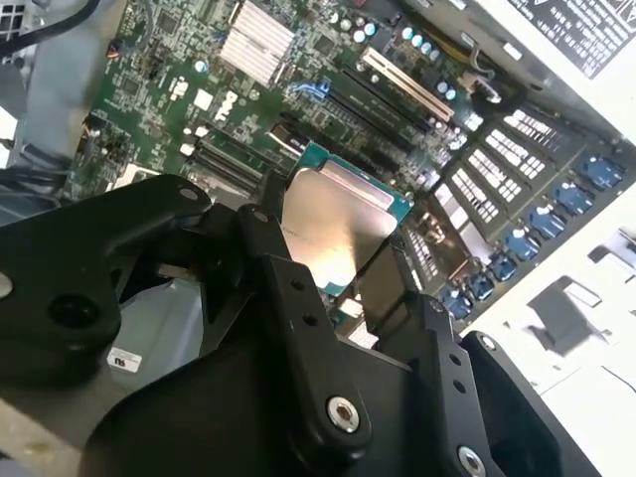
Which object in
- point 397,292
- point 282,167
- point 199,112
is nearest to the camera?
point 397,292

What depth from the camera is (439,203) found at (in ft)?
1.139

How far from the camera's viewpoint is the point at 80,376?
0.059 metres

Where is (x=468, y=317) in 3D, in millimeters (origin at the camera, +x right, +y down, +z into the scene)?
(106, 56, 275)

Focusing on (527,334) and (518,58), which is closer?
(518,58)

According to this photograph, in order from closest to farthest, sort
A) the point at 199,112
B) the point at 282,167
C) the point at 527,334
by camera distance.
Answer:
the point at 199,112 < the point at 282,167 < the point at 527,334

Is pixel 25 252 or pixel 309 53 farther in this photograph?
pixel 309 53

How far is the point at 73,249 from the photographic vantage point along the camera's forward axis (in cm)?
7.1

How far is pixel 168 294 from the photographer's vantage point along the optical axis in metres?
0.403

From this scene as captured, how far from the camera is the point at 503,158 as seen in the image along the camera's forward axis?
0.970 feet

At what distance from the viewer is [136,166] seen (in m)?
0.318

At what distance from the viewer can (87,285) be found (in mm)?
66

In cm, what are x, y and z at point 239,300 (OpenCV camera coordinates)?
(-1.9, 1.5, 9.6)

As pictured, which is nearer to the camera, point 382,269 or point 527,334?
point 382,269

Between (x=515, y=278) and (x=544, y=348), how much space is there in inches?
13.20

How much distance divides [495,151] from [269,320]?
0.288 meters

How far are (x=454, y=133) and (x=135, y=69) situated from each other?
26.8cm

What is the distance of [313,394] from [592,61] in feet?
0.634

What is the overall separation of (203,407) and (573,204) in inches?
9.79

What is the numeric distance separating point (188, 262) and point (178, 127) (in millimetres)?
261

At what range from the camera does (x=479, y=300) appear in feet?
0.903

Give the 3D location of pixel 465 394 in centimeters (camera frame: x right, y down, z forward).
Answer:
(3.1, 3.2, 8.1)

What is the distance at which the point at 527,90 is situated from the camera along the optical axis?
26.1 cm
